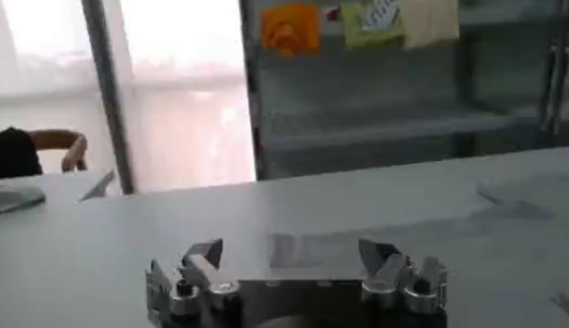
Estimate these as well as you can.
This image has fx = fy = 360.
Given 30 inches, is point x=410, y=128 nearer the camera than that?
No.
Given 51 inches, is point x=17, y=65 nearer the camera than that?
No.
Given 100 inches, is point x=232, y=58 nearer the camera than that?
Yes.
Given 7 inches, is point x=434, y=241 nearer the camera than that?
No.
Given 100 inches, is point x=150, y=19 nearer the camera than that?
Yes.
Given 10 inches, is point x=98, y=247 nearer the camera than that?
No.
